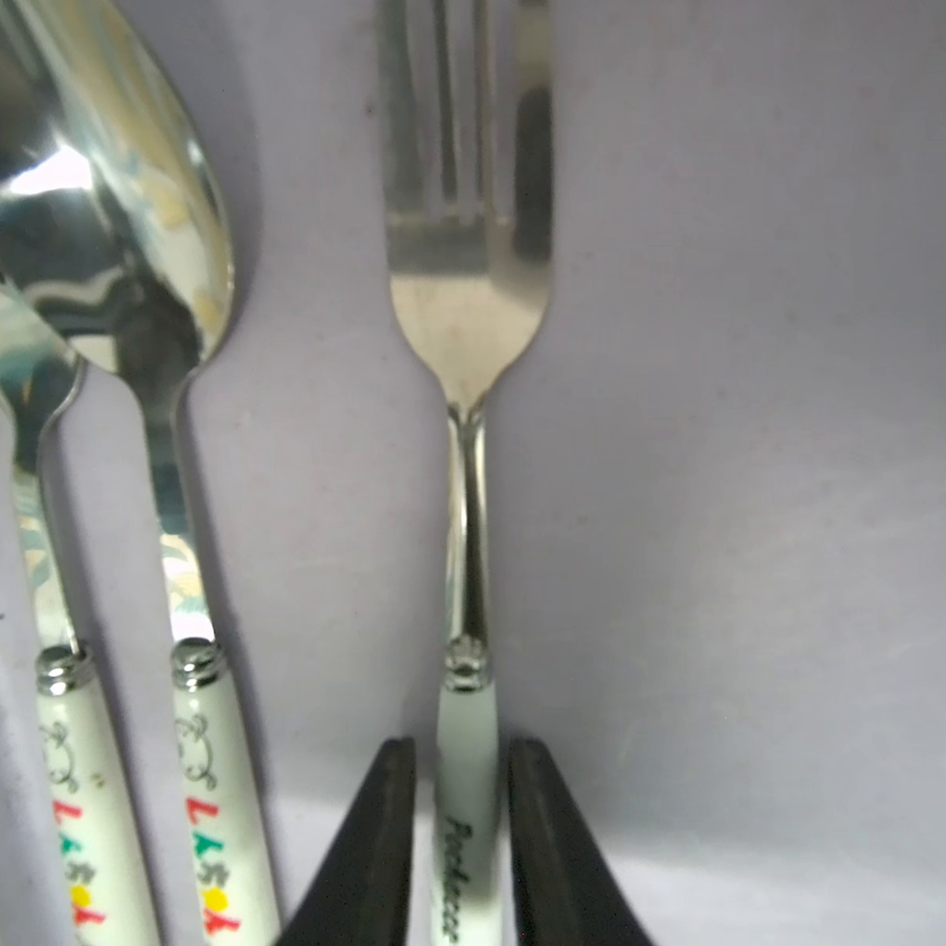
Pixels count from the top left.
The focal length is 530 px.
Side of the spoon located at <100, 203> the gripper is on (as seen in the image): right
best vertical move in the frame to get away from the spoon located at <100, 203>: down
